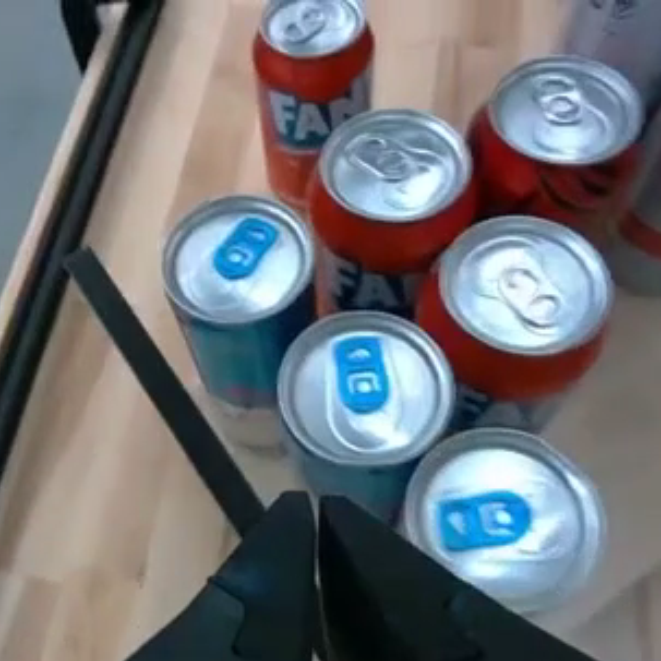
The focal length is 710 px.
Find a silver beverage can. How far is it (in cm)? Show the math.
Pixel: (502, 505)
Opposite edges: (424, 461), (596, 568)
Span in pixels = √((596 − 424)² + (568 − 461)²) = 203 px
Actual span ≈ 5.3 cm
Distance = focal length × actual span ÷ span in pixels = 710 × 5.3 ÷ 203 = 18.5 cm
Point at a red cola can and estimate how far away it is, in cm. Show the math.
Pixel: (557, 127)
Opposite edges: (472, 124), (638, 160)
Span in pixels = √((638 − 472)² + (160 − 124)²) = 170 px
Actual span ≈ 6.1 cm
Distance = focal length × actual span ÷ span in pixels = 710 × 6.1 ÷ 170 = 25.5 cm
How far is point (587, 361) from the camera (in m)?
0.23
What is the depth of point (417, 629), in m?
0.07
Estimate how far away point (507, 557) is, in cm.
19.0
